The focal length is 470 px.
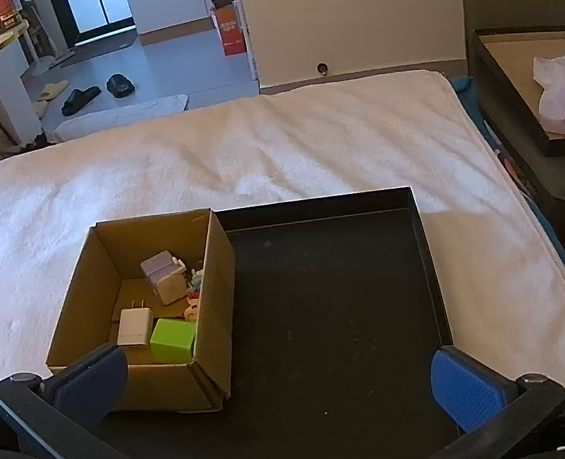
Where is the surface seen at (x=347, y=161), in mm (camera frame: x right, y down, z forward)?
(102, -105, 729)

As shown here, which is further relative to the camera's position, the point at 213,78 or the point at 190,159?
the point at 213,78

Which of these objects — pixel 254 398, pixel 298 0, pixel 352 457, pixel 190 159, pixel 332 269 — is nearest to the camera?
pixel 352 457

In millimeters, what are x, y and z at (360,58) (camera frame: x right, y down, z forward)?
(326, -713, 1868)

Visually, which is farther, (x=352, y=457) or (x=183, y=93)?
(x=183, y=93)

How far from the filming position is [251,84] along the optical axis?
2.144 meters

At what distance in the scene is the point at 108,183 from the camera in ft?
2.684

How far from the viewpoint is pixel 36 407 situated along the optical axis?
0.072 meters

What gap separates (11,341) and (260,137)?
0.536m

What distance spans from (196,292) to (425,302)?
0.845 feet

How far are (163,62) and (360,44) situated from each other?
1.308 metres

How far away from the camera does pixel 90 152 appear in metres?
0.925

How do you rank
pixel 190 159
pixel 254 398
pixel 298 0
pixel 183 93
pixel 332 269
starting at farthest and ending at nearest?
1. pixel 183 93
2. pixel 298 0
3. pixel 190 159
4. pixel 332 269
5. pixel 254 398

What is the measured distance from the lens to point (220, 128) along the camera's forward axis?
88.3cm

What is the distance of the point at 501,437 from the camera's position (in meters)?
0.066

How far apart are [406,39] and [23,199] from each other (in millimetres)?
1588

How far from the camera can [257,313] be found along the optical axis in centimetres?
53.5

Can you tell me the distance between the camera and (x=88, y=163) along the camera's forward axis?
2.922 feet

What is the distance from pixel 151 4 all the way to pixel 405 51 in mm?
1803

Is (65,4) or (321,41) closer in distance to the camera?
(321,41)

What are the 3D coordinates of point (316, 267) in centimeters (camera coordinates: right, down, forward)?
(4.1, 4.6, 57.0)

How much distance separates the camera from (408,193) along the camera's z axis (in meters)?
0.596

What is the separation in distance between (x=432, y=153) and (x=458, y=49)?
1.407 m
